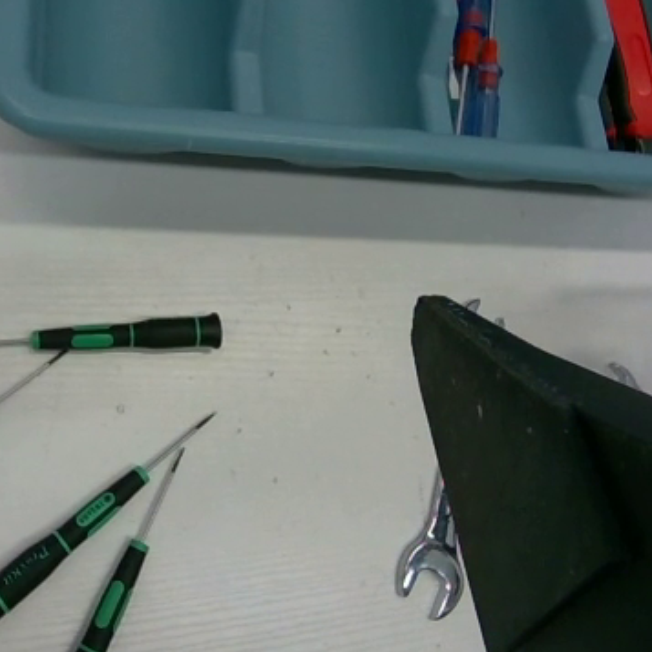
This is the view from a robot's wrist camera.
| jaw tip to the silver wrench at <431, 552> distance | 31.6cm |
